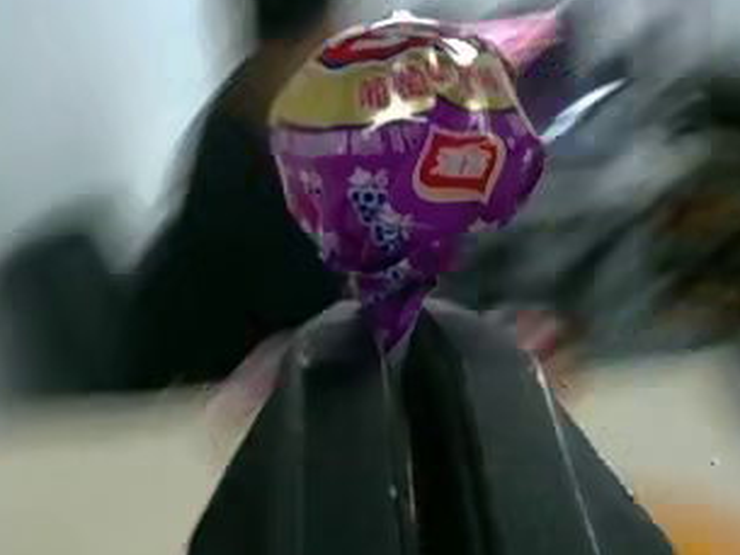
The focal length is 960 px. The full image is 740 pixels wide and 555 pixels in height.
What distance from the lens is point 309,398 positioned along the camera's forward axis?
0.252ft

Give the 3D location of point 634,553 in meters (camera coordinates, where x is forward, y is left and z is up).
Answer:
(0.066, -0.018, -0.019)

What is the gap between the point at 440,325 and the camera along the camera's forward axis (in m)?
0.09

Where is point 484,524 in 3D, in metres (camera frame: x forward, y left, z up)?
(0.066, -0.008, -0.017)

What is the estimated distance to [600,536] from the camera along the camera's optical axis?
0.07 m

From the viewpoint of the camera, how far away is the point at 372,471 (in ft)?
0.23

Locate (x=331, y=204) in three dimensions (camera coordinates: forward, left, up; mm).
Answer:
(90, 4, 7)

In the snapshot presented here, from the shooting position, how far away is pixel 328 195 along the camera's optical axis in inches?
3.54

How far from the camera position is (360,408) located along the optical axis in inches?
2.97

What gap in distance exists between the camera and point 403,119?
87 millimetres

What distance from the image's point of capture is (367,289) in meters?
0.09

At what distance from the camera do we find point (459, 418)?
0.08m

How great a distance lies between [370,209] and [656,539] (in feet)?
0.13
